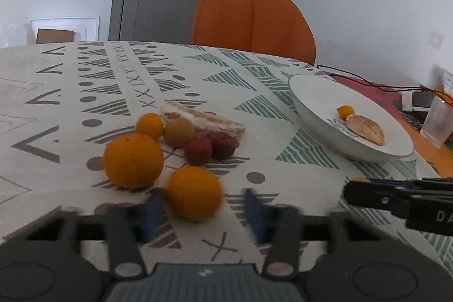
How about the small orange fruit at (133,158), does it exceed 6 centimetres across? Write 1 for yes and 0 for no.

0

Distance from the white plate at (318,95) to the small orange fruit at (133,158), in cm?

Around 31.6 centimetres

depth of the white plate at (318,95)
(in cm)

Around 37.4 centimetres

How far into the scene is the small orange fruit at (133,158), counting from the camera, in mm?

Around 164 millimetres

